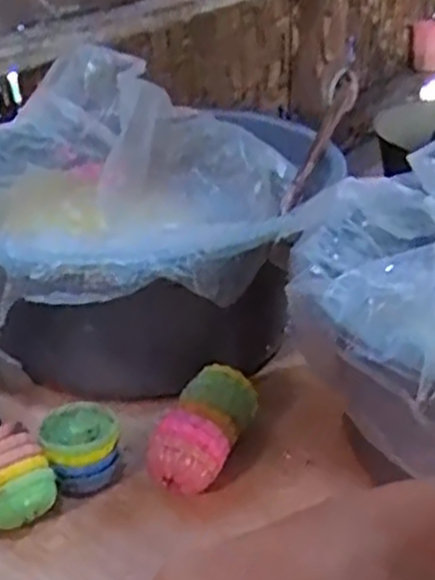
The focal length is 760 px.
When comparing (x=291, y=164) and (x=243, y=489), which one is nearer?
(x=243, y=489)

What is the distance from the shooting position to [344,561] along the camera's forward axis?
0.797ft

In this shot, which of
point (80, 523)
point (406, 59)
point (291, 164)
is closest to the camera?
point (80, 523)

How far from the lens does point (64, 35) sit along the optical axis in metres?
1.02

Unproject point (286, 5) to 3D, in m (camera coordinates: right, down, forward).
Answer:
(0.131, -0.533, 1.481)

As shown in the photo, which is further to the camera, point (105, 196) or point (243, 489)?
point (105, 196)

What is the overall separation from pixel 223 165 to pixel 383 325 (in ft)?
1.55

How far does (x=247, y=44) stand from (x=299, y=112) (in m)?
0.22

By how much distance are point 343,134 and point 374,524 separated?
5.291 ft

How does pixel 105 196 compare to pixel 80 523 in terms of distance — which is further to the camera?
pixel 105 196

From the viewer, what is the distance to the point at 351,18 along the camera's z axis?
170.1 centimetres

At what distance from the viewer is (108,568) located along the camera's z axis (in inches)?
21.18

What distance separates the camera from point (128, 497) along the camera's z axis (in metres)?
0.59

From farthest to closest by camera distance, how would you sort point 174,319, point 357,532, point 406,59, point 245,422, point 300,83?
1. point 406,59
2. point 300,83
3. point 174,319
4. point 245,422
5. point 357,532

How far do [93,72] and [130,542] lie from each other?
592mm

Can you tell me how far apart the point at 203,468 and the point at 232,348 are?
183 millimetres

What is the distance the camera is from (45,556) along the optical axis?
546 mm

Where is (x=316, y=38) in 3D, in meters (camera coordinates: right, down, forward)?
(0.198, -0.498, 1.562)

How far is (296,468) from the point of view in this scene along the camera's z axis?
2.094 ft

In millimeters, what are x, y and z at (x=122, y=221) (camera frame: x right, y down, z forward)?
(-97, -69, 778)

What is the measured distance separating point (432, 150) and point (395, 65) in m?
1.35

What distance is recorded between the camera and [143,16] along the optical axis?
115.4 cm

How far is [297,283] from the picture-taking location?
53.3 cm
